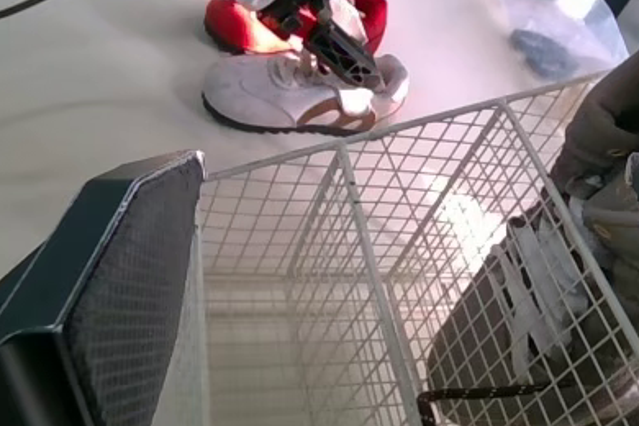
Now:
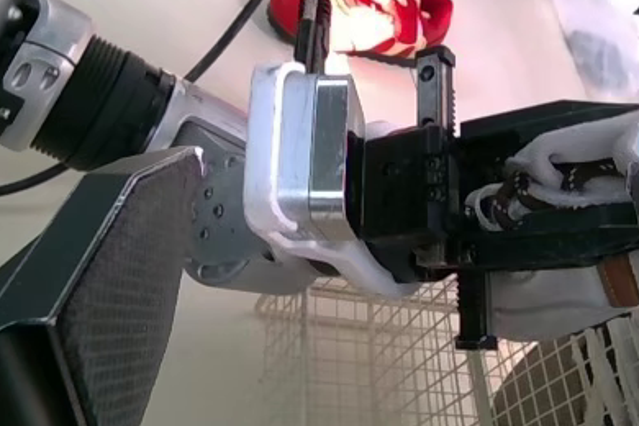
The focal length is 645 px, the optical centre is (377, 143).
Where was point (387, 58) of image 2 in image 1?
hidden
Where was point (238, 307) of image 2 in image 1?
hidden
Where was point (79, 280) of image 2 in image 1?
on the gripper
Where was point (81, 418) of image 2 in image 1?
on the gripper
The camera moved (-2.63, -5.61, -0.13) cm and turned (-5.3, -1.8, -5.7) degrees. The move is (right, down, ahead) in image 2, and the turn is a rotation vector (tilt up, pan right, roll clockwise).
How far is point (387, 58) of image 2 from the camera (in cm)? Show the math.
In image 1: hidden, so can't triangulate
Depth by eye ≈ 59.6 cm
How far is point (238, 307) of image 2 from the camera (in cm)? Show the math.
In image 1: hidden, so can't triangulate
Depth by eye ≈ 39.3 cm
